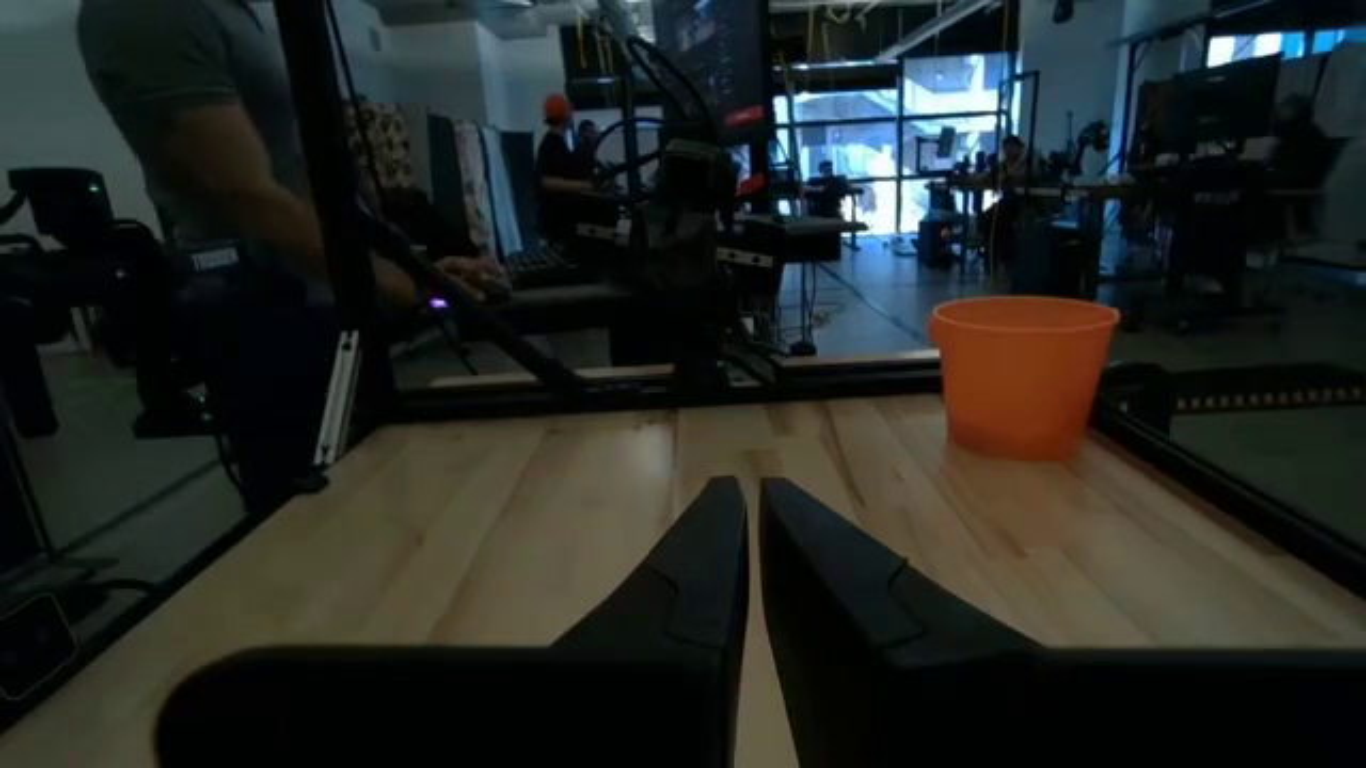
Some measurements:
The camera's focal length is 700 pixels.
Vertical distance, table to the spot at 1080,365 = 80mm.
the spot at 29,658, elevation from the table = 29mm.
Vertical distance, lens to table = 256mm.
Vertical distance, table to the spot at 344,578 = 0mm.
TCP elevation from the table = 203mm.
